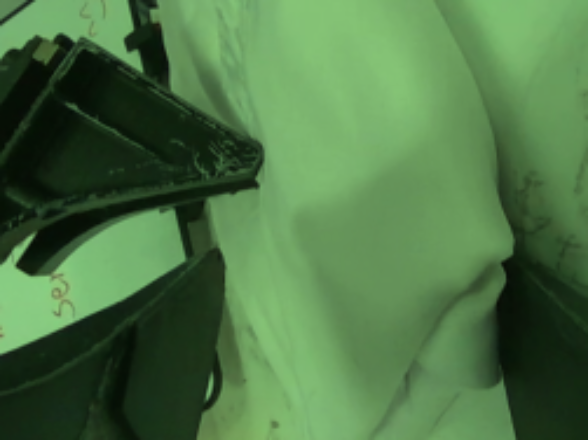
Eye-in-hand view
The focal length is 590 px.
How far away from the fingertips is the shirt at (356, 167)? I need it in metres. about 0.022 metres
